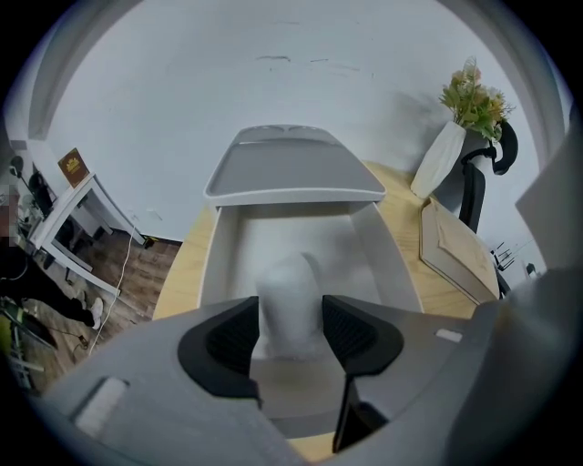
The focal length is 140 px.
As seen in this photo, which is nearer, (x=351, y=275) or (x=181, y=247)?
(x=351, y=275)

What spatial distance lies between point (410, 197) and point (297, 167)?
0.34 metres

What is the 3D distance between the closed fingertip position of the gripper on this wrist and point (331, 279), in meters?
0.06

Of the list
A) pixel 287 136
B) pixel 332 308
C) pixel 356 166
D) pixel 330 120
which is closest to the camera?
pixel 332 308

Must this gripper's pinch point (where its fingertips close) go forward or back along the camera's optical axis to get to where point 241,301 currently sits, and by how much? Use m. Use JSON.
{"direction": "back", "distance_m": 0.027}

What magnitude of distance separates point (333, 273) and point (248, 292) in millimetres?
103

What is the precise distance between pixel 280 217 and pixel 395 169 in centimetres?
45.7

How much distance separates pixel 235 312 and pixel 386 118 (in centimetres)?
52.3

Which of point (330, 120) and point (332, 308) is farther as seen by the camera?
point (330, 120)

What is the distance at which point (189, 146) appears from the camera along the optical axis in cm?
37.6

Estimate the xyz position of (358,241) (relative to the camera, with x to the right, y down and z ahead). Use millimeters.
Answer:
(94, 14, 185)

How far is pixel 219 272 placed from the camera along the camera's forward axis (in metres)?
0.12

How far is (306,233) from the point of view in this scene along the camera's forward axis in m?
0.19

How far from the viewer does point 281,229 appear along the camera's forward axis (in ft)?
0.63

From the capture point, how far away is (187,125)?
31.5cm

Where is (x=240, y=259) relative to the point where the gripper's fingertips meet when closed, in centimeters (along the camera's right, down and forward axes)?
(-7.3, -1.8, 5.4)

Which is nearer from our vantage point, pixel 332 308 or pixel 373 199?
pixel 332 308

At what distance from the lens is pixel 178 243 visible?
3.139 feet

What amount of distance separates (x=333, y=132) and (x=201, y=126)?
0.41m

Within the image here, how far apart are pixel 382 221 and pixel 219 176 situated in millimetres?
191

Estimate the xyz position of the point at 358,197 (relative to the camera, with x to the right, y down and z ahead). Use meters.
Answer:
(0.073, -0.038, 0.141)

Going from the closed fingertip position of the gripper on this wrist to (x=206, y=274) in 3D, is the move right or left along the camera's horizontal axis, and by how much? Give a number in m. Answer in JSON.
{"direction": "left", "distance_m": 0.073}

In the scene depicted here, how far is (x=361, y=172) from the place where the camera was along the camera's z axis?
16.3 centimetres

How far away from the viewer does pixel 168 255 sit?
3.133 ft

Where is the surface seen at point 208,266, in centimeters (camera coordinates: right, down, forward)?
(-6.6, 2.7, 9.6)

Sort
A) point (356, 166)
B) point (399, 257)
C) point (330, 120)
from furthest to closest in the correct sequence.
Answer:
point (330, 120) → point (356, 166) → point (399, 257)

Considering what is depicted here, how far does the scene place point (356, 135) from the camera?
1.104 feet
